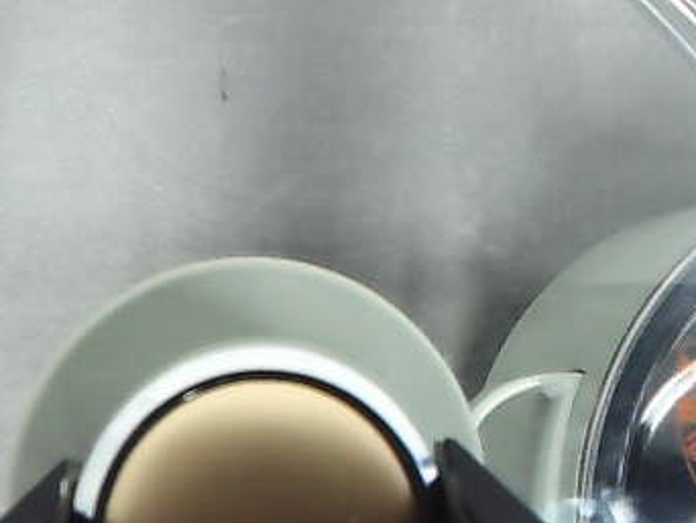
Depth estimate for point 548,302, please. (in cm)
=> 38.3
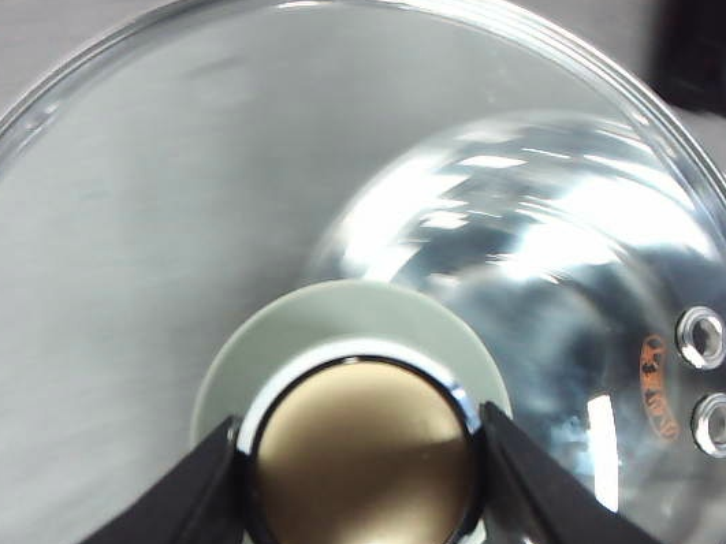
Depth estimate for point 45,320, please. (in cm)
=> 40.6
